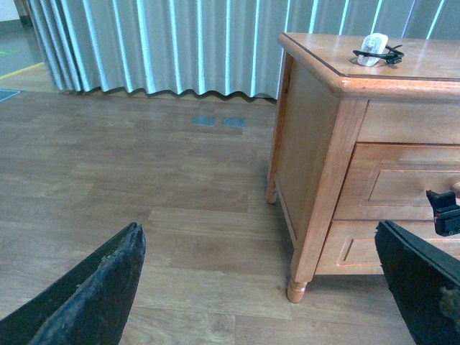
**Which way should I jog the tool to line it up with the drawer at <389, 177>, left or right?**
Right.

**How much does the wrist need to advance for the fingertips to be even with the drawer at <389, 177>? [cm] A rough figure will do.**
Around 31 centimetres.

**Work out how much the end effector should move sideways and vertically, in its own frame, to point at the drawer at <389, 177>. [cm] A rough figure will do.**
24 centimetres to the right, 16 centimetres down.

